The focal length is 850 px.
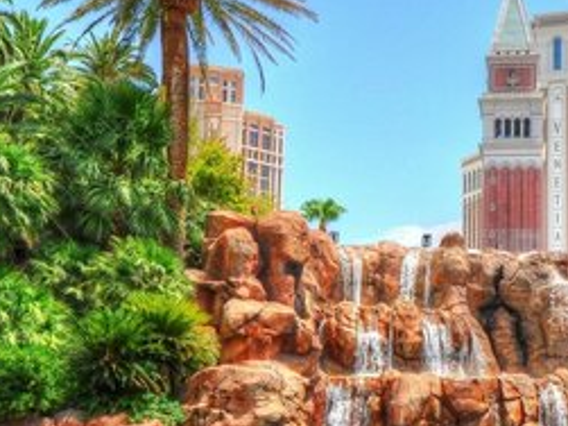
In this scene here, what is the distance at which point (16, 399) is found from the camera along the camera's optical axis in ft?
57.3

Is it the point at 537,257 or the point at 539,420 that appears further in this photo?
the point at 537,257

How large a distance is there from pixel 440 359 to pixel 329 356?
4415mm

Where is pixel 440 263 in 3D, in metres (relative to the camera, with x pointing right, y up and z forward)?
(6.55, -2.13, 35.15)

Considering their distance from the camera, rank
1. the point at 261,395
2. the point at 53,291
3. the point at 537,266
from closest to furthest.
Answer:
the point at 261,395
the point at 53,291
the point at 537,266

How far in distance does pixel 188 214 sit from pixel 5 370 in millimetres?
14061

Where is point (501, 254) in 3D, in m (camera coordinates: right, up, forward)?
(9.34, -1.77, 35.66)

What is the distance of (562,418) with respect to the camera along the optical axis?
86.6ft

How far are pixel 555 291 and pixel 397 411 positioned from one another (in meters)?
11.7

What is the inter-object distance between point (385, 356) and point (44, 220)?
1284cm

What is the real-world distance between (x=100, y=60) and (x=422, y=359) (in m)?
18.5

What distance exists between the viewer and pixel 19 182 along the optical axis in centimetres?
2261

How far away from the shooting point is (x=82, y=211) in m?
26.2

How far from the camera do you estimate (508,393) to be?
25.8 m

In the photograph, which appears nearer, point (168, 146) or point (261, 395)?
point (261, 395)

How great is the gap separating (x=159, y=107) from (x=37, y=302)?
8705 mm

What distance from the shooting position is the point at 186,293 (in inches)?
939

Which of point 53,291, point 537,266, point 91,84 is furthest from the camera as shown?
point 537,266

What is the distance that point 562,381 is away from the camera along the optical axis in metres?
27.7

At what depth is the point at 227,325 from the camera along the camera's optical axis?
23.3 m

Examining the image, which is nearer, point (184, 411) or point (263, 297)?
point (184, 411)

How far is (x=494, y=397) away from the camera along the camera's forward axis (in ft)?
83.9

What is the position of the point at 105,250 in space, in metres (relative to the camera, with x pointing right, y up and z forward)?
(-5.02, -1.14, 25.55)
